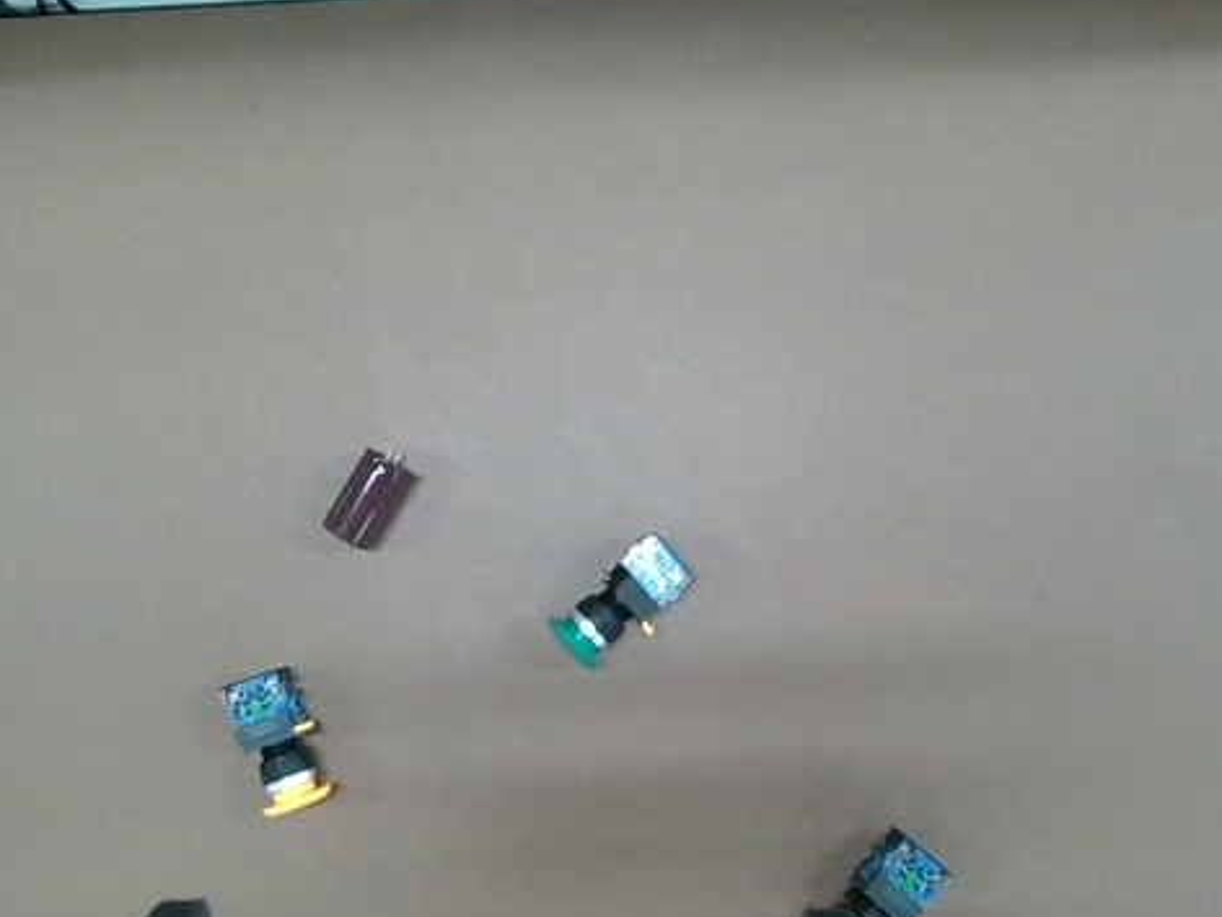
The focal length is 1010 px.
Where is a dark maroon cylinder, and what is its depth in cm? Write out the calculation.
Pixel: (363, 509)
Edges: (346, 539), (397, 455)
Size in the image = √((397 - 346)² + (539 - 455)²) = 98 px
Actual size ≈ 5.4 cm
Depth = focal length × actual size / size in the image = 1010 × 5.4 / 98 = 55.7 cm
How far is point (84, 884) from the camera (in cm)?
59.3
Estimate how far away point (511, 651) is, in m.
0.578
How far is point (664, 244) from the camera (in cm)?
56.6
